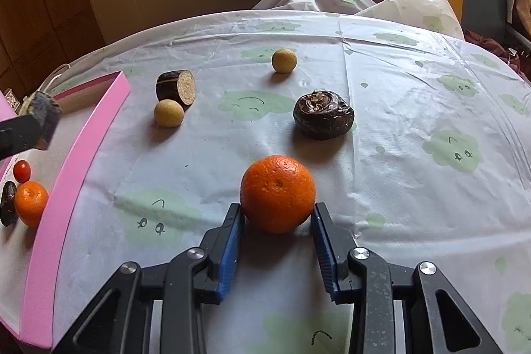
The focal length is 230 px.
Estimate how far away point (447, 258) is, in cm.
9.4
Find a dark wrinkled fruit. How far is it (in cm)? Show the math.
Position in the image: (323, 114)
Endpoints: (293, 115), (354, 115)
Size in pixels = 354 - 293 = 61 px
Physical size: about 4.3 cm
Depth = focal length * physical size / size in pixels = 230 * 4.3 / 61 = 16.2 cm
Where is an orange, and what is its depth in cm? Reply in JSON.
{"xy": [277, 192], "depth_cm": 10.1}
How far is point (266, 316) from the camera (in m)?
0.09
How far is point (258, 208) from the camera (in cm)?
10.3
